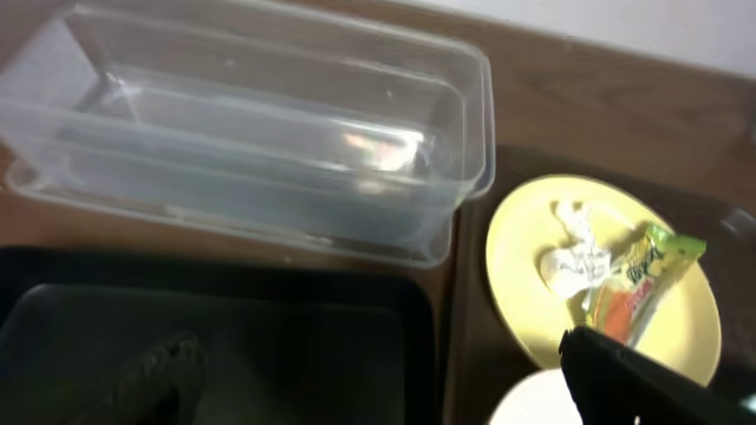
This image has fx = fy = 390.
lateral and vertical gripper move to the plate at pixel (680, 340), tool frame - Right 22.9 centimeters and down 14.2 centimeters.
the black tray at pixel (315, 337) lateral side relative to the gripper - Left.
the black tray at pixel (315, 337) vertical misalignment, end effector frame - Down 11.5 centimeters.
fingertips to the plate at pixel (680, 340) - 30.7 centimeters.
